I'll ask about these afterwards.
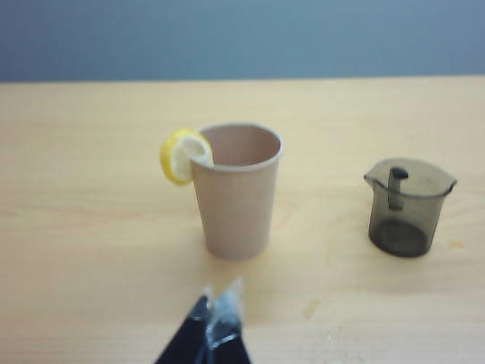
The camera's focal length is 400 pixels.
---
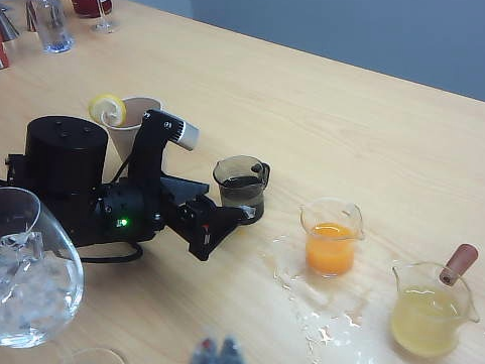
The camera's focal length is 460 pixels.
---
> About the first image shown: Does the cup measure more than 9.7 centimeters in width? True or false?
False
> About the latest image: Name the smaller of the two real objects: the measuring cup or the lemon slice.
The lemon slice
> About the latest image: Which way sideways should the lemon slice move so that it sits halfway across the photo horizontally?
Right
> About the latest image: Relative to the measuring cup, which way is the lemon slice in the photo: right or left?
Left
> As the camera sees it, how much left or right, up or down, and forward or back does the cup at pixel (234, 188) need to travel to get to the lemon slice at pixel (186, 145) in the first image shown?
Left: 3.4 centimeters / up: 3.0 centimeters / forward: 0.6 centimeters
